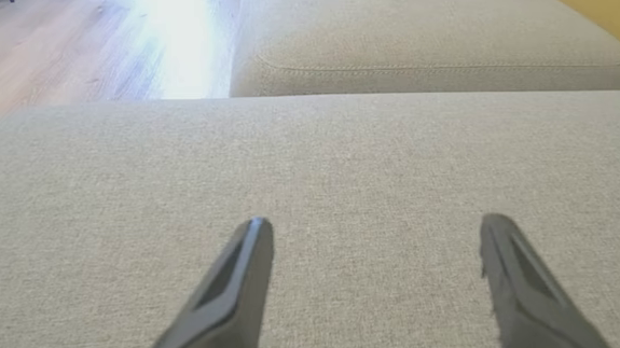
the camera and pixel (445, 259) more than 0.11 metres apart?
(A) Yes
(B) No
A

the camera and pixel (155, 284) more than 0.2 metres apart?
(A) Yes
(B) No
A

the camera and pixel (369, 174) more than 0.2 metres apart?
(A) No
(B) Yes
B

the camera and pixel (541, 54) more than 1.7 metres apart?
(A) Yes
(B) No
B

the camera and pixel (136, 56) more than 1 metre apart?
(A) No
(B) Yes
B

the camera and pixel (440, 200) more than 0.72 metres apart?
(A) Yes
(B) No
B

